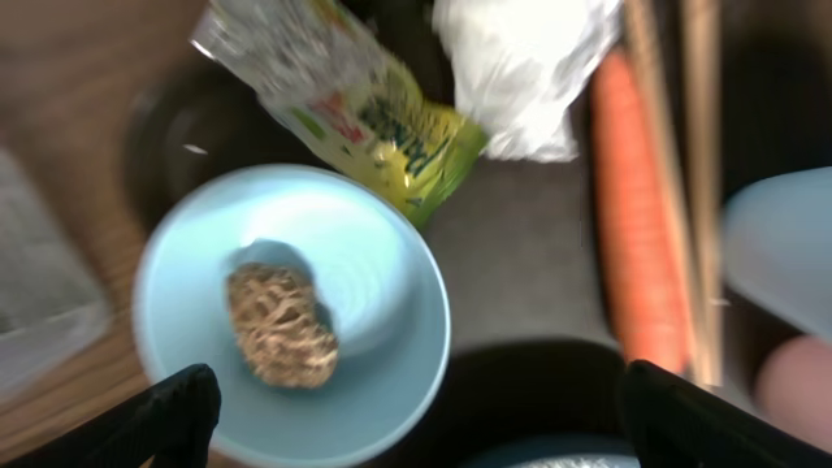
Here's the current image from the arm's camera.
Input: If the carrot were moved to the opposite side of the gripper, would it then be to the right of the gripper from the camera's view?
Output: No.
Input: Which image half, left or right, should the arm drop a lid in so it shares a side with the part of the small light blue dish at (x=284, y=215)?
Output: Left.
